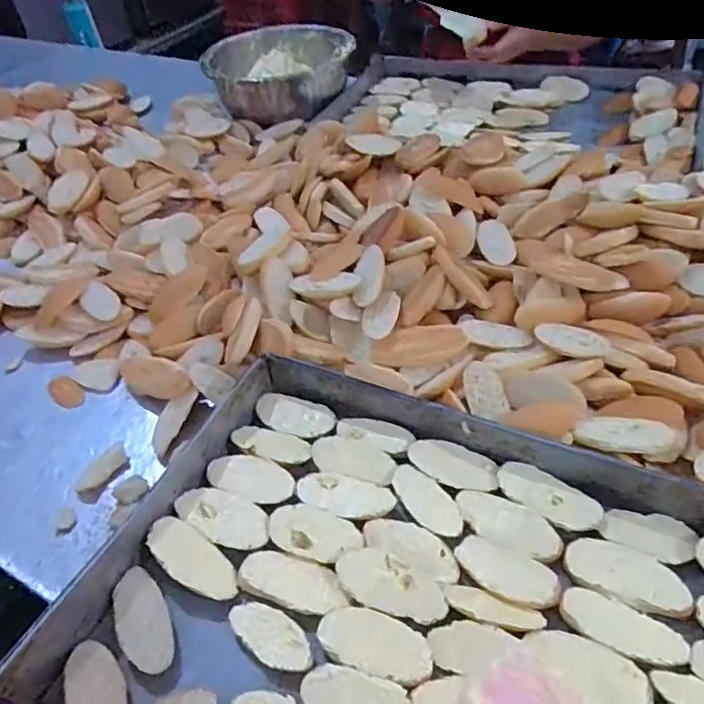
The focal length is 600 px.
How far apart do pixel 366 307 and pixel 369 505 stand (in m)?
0.230

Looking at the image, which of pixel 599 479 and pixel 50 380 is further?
pixel 50 380

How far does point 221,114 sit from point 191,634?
101.0 cm

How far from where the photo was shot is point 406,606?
471 millimetres

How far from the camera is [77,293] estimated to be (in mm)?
766

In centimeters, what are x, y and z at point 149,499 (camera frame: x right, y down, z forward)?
(-17.5, 12.7, 52.0)

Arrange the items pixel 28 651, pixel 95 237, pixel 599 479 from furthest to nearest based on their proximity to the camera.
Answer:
pixel 95 237, pixel 599 479, pixel 28 651

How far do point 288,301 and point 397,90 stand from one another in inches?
28.75

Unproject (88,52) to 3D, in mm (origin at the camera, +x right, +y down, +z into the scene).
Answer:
(-1015, -1154, 2320)

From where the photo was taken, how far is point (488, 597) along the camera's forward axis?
0.469 m

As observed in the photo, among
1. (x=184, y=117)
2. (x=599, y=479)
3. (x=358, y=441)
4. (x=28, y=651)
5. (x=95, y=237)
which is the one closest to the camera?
(x=28, y=651)

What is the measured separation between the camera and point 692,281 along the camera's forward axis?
64.9 cm

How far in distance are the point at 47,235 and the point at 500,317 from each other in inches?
27.28

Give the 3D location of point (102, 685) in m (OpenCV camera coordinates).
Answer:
(-0.185, 0.247, 0.445)

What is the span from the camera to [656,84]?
105.8cm

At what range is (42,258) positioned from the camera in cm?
90.1

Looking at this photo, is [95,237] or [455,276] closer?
[455,276]

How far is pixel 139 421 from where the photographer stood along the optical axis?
0.666 metres

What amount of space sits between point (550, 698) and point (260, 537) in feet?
1.044

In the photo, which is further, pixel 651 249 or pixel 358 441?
pixel 651 249

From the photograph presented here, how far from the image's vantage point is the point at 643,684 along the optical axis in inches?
16.34

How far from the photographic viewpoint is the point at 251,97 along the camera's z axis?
45.40 inches

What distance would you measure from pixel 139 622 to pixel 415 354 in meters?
0.352
